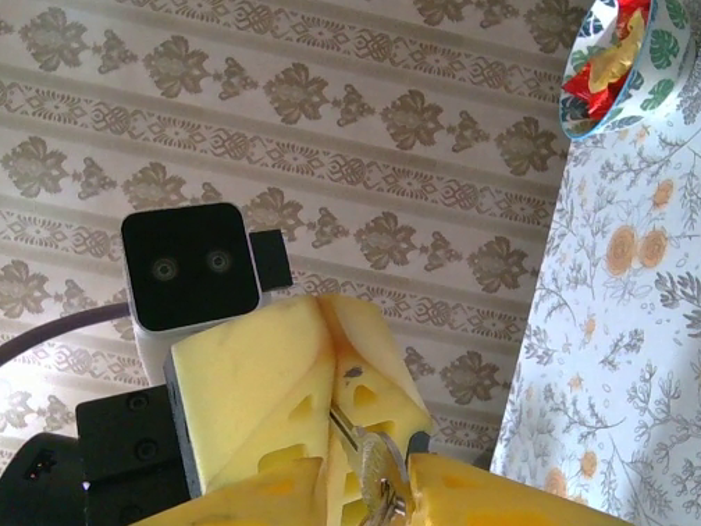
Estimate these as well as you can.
> quick q: the key at (366,477) farther from cam than the spot at (95,472)?
No.
> Depth check: which is nearer the camera, the spot at (498,127) or the spot at (224,387)? Answer in a sentence.
The spot at (224,387) is the nearer one.
> What is the distance between the camera and the spot at (433,412) (cm)? Round it. Tell me briefly.
About 66 centimetres.
